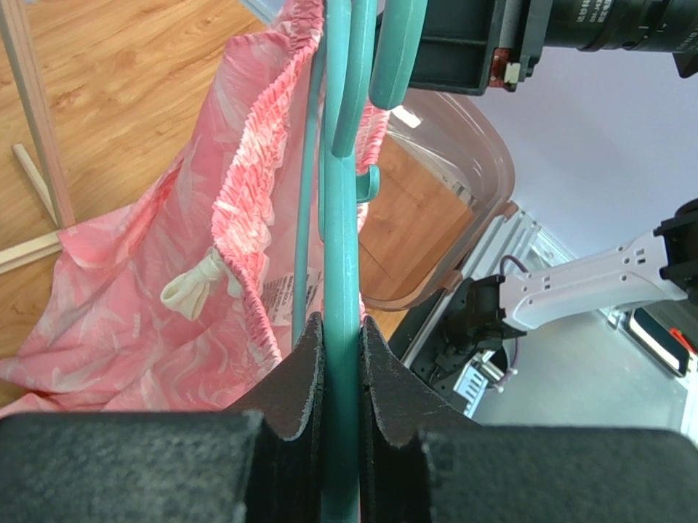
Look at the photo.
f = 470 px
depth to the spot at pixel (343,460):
11 cm.
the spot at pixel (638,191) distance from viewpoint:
72 cm.
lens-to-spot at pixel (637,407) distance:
83 cm.
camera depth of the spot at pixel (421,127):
82 cm.
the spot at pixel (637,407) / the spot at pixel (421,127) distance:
63 cm.
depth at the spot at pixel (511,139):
78 cm.
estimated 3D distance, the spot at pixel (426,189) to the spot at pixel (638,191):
33 cm.
